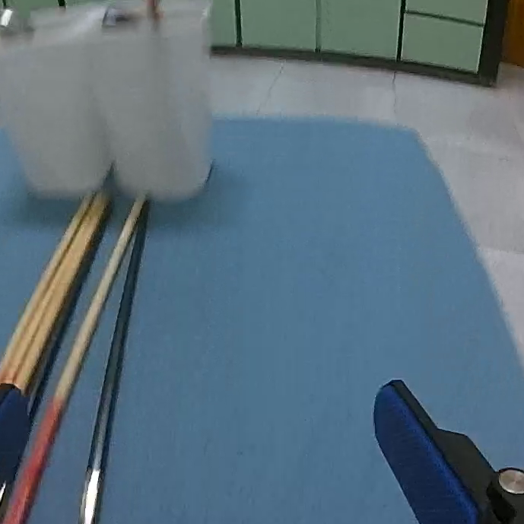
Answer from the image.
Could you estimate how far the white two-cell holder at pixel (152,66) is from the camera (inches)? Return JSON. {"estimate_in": 9.8}
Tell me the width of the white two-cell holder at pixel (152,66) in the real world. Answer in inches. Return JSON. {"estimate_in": 2.7}
